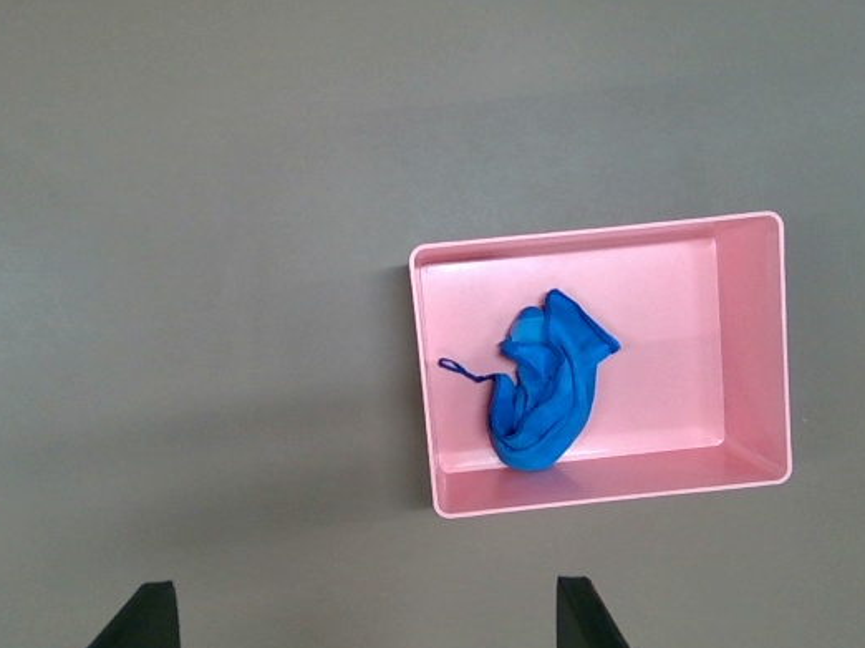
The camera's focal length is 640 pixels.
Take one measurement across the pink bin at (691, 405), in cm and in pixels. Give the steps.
Physical span: about 33.4 cm
Edge pixels: (423, 382), (786, 347)
Apparent span = sqrt((786 - 423)^2 + (382 - 347)^2) = 365 px
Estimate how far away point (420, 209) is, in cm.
64.0
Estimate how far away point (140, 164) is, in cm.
63.3
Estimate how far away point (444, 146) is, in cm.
63.2
